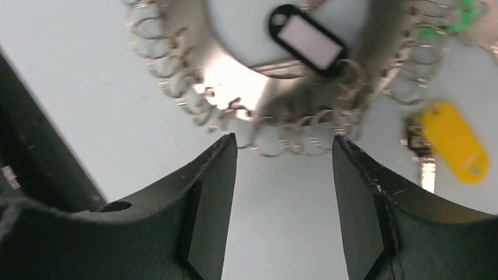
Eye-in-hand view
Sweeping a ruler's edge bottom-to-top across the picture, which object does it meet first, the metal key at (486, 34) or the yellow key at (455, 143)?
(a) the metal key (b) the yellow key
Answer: b
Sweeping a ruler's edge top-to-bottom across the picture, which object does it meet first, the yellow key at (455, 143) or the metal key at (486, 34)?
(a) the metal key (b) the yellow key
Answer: a
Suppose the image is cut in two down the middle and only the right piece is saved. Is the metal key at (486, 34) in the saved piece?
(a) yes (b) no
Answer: a
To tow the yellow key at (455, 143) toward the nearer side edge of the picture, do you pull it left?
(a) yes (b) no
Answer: b
